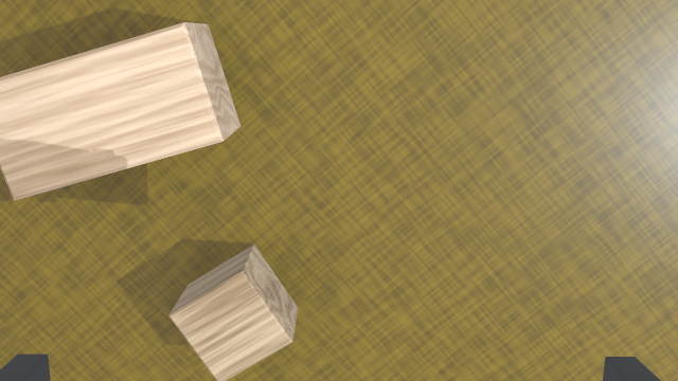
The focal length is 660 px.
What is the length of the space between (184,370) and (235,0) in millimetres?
163

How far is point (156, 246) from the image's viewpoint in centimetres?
28.3

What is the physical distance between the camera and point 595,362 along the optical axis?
29.4cm

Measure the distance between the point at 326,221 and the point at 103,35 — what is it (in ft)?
0.386

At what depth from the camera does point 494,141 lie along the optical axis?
271mm

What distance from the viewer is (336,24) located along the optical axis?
26.1 centimetres

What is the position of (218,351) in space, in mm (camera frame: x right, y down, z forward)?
(-47, 63, 256)

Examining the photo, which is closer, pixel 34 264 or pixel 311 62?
pixel 311 62

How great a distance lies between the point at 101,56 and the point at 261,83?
0.066 metres

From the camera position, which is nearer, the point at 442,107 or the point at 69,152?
the point at 69,152

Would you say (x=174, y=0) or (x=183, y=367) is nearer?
(x=174, y=0)

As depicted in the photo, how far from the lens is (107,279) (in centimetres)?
28.6

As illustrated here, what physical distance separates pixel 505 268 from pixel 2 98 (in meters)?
0.207

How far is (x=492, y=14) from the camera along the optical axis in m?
0.260

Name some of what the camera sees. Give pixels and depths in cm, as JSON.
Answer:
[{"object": "cube", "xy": [236, 314], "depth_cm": 25.2}, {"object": "block", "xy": [112, 109], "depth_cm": 22.7}]

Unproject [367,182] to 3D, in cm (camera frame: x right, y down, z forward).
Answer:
(1.2, -0.3, 27.6)

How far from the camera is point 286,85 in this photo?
0.267 meters

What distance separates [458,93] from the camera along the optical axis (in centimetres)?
26.7
